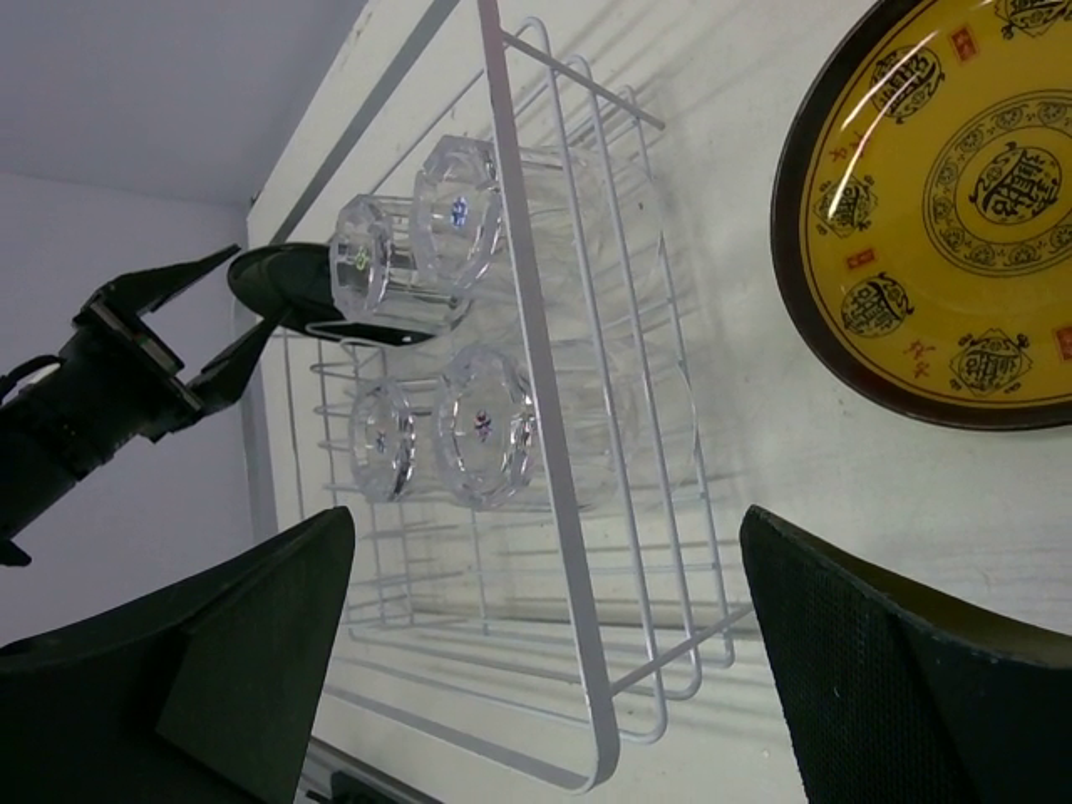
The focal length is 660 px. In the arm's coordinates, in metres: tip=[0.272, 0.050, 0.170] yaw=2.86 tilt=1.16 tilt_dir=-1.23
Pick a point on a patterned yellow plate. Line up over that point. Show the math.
Patterned yellow plate: at (925, 188)
Going straight down, the gripper lands at: (887, 450)
Offset right in the image ~ 0.016 m
Offset up in the image ~ 0.091 m
Image right, in the arm's axes = (cos(yaw), sin(yaw)) = (cos(2.86), sin(2.86)) = (-0.961, 0.278)
Image up, in the arm's axes = (-sin(yaw), cos(yaw)) = (-0.278, -0.961)
Move = offset right * image right + offset up * image up = 0.016 * (-0.961, 0.278) + 0.091 * (-0.278, -0.961) = (-0.041, -0.083) m
Goal = tip + move = (0.272, 0.050) + (-0.041, -0.083) = (0.231, -0.033) m
Length of the move = sqrt((-0.041)**2 + (-0.083)**2) = 0.093 m
Already lined up (within 0.02 m)? 0.093 >= 0.02, so no
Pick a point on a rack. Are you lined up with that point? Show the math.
Rack: at (463, 593)
Going straight down, the gripper lands at: (887, 450)
Offset right in the image ~ -0.309 m
Offset up in the image ~ -0.131 m
Image right, in the arm's axes = (cos(yaw), sin(yaw)) = (cos(2.86), sin(2.86)) = (-0.961, 0.278)
Image up, in the arm's axes = (-sin(yaw), cos(yaw)) = (-0.278, -0.961)
Move = offset right * image right + offset up * image up = -0.309 * (-0.961, 0.278) + (-0.131) * (-0.278, -0.961) = (0.333, 0.040) m
Goal = tip + move = (0.272, 0.050) + (0.333, 0.040) = (0.605, 0.090) m
Length of the move = sqrt(0.333**2 + 0.040**2) = 0.335 m
Lined up (within 0.02 m)? 0.335 >= 0.02, so no
